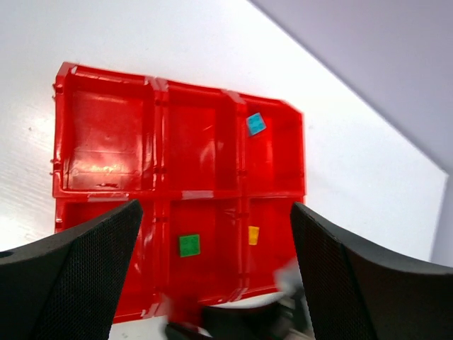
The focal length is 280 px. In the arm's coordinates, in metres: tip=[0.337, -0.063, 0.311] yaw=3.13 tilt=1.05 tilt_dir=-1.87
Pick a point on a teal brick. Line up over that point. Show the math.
Teal brick: at (255, 124)
Where the gripper would land: (133, 200)
Error right in the picture ~ 0.199 m
Error up in the picture ~ 0.137 m
Picture right, in the arm's axes = (cos(yaw), sin(yaw)) = (cos(3.13), sin(3.13)) = (-1.000, 0.012)
Picture up, in the arm's axes = (-sin(yaw), cos(yaw)) = (-0.012, -1.000)
Move = error right * picture right + error up * picture up = 0.199 * (-1.000, 0.012) + 0.137 * (-0.012, -1.000) = (-0.201, -0.135) m
Target = tip + move = (0.337, -0.063) + (-0.201, -0.135) = (0.136, -0.198) m
Distance to move = sqrt((-0.201)**2 + (-0.135)**2) = 0.242 m
Lined up before moving (within 0.02 m)? 0.242 >= 0.02, so no
